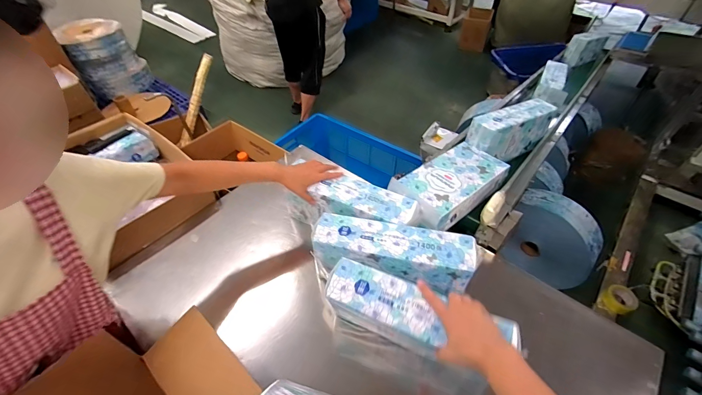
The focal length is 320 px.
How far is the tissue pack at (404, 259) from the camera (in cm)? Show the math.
Opposite edges: (311, 239), (476, 267)
Real span ≈ 37.2 cm
Span in the image = √((476 − 311)² + (267 − 239)²) = 167 px
Distance from the camera = focal length × real span ÷ span in the image = 320 × 37.2 ÷ 167 = 71.3 cm
